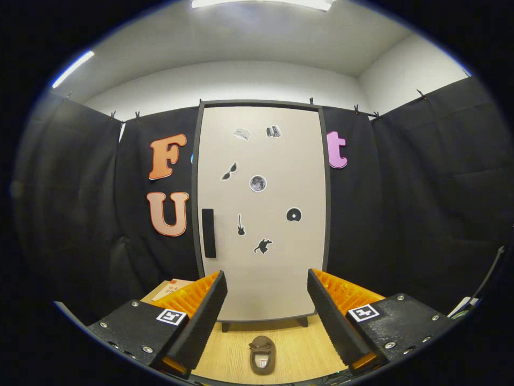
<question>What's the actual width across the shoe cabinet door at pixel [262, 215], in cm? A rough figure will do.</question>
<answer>roughly 37 cm</answer>
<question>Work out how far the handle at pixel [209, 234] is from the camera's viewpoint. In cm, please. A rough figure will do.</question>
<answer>41 cm, roughly.</answer>
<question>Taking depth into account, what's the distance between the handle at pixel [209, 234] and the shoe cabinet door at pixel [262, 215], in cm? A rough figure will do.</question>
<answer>roughly 15 cm</answer>
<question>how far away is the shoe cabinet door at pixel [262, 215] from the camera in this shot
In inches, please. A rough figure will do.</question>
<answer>18 in, roughly.</answer>
